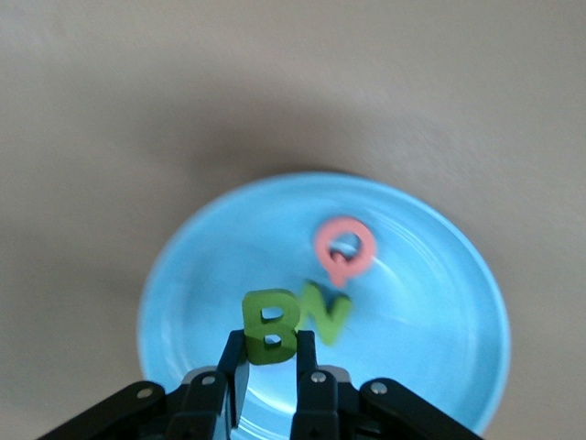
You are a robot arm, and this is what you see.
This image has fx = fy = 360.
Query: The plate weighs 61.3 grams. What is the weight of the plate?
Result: The plate weighs 61.3 grams.
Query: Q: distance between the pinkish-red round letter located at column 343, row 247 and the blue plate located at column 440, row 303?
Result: ~6.3cm.
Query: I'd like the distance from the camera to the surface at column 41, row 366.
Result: ~23.2cm.
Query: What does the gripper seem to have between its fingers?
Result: A green letter B.
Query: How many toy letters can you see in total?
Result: There are three toy letters.
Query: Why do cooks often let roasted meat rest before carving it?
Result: Resting helps the meat hold on to its juices, so less runs out when it is cut.
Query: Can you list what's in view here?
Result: I can see a blue plate, a green letter B, a green letter N, a pinkish-red letter Q and a black gripper, all over a plain beige surface.
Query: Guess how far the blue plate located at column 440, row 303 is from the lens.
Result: ~19.6cm.
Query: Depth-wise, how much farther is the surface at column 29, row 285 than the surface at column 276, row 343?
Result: ~7.1cm.
